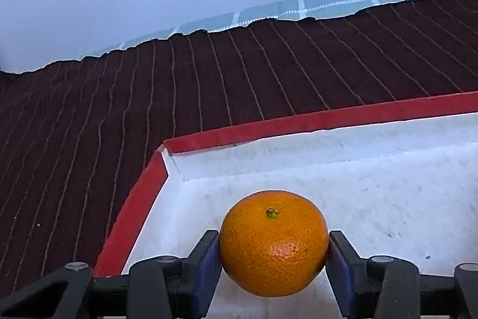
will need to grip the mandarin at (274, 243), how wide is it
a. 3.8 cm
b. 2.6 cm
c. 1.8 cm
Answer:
a
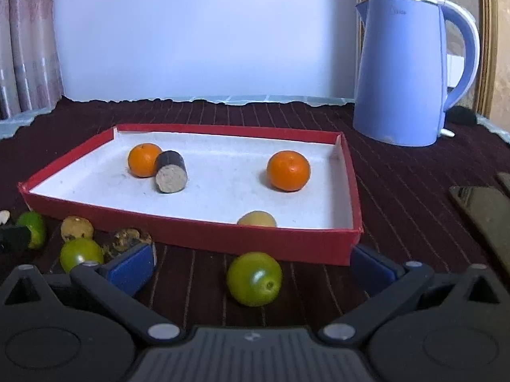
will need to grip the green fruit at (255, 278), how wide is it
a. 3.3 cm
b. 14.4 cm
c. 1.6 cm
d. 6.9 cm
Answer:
a
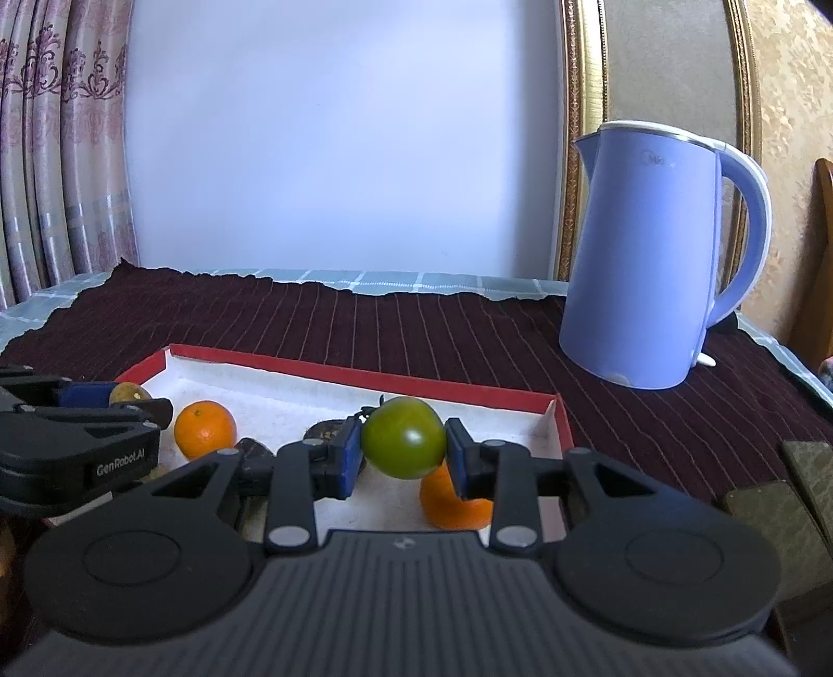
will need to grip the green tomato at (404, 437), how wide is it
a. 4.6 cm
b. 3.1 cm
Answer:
b
